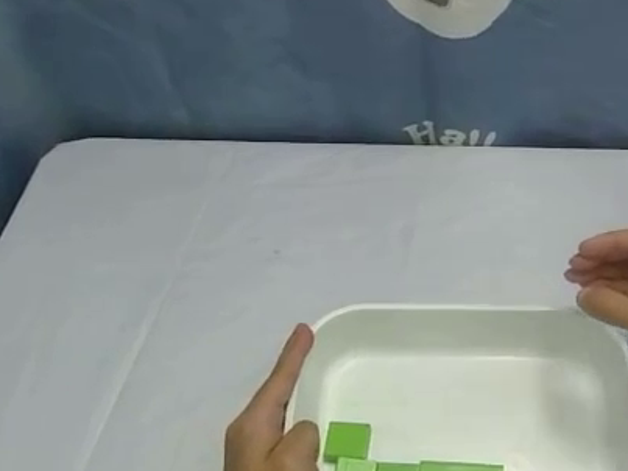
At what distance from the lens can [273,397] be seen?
1.711ft

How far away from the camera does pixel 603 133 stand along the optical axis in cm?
74.5

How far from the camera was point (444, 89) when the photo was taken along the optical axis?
718mm

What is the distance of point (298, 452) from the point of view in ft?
1.591

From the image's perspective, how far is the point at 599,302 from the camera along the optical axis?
17.32 inches

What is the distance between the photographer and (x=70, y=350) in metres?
0.670

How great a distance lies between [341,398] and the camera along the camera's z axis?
588 millimetres

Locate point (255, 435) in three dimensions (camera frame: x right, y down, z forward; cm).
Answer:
(-3.5, 13.9, 49.2)

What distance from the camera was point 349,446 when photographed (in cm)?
55.9

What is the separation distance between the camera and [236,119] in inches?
31.90

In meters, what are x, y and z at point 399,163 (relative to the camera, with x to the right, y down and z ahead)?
(0.087, -0.082, 0.766)
